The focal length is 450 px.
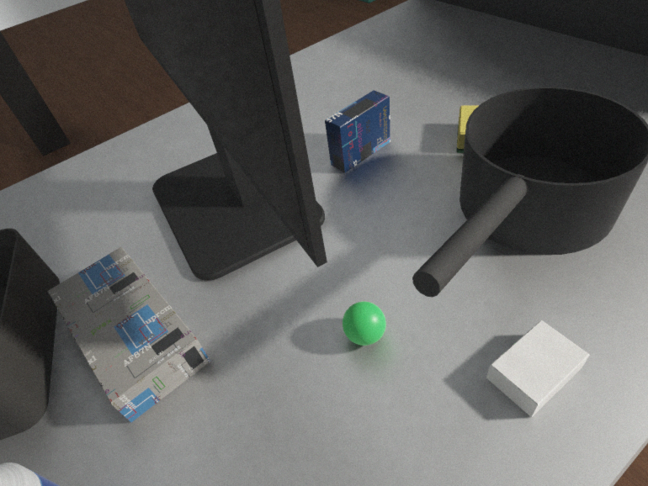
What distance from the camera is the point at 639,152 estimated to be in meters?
0.451

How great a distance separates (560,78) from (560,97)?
8.80 inches

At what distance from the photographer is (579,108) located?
50.8 cm

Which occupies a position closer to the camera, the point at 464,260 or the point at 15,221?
the point at 464,260

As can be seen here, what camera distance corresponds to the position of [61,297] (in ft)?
1.501

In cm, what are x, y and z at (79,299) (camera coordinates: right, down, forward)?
(-24.6, 5.7, 45.2)

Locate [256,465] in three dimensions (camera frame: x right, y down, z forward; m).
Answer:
(-0.055, 0.179, 0.362)

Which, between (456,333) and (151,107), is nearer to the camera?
(456,333)

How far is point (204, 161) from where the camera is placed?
64.4 centimetres

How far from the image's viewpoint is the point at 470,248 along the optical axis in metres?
0.343

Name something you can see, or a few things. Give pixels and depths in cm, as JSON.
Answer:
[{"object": "box", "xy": [358, 130], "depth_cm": 57.8}, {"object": "pot", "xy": [547, 152], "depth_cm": 56.2}, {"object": "block", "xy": [536, 367], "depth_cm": 36.4}, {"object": "ball", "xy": [363, 323], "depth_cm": 39.8}]

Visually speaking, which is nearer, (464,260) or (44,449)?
(464,260)

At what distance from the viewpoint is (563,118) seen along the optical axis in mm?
525

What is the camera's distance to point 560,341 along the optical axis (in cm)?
37.7

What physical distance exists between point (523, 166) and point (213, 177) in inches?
15.73

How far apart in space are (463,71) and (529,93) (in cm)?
25.4

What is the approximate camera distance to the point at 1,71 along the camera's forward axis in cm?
201.1

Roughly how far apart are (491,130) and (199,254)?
371 millimetres
